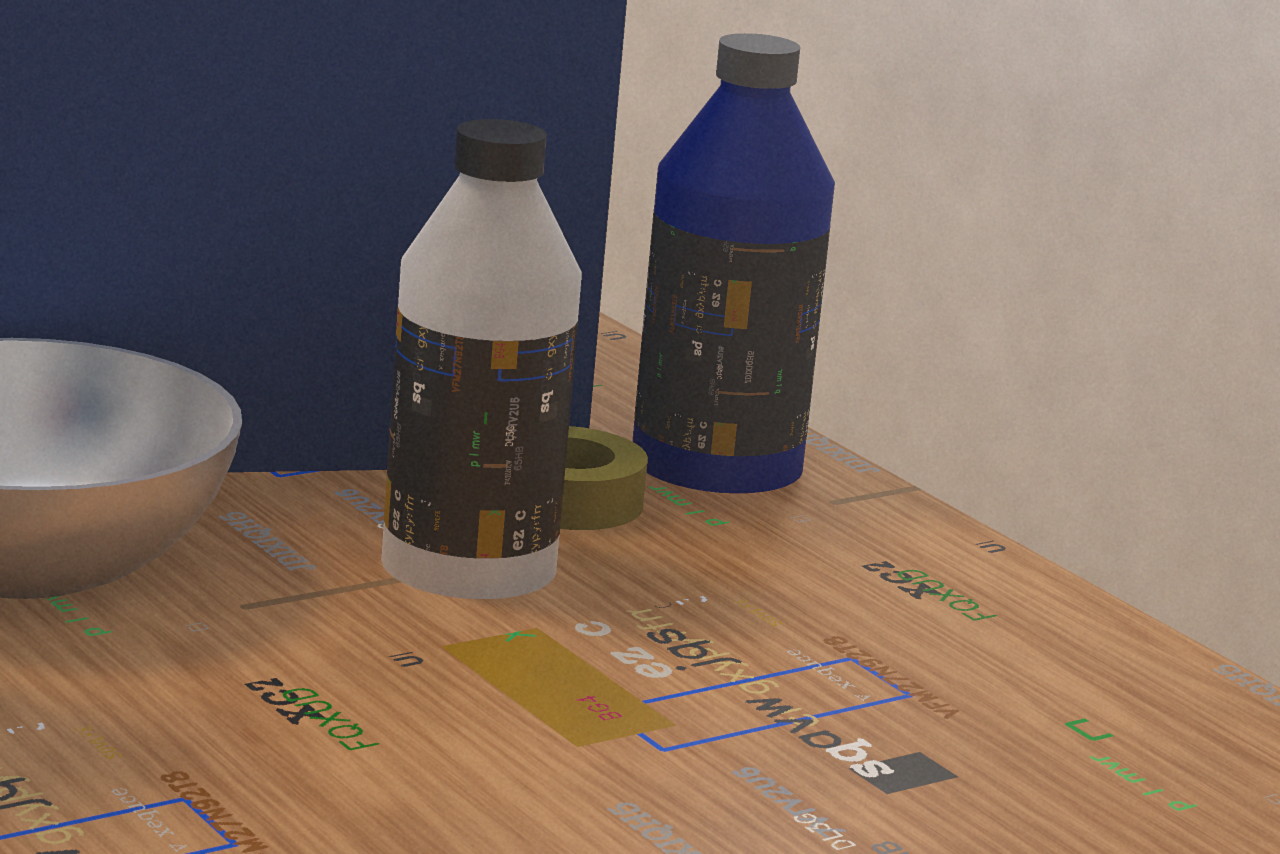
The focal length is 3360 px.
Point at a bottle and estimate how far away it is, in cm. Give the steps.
Pixel: (735, 282)
Endpoints: (712, 491), (761, 34)
Size in the image = √((761 − 712)² + (491 − 34)²) = 460 px
Actual size ≈ 17.1 cm
Distance = focal length × actual size / size in the image = 3360 × 17.1 / 460 = 124.9 cm
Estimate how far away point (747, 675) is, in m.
1.103
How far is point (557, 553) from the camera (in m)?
1.166
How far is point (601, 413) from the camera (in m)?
1.326
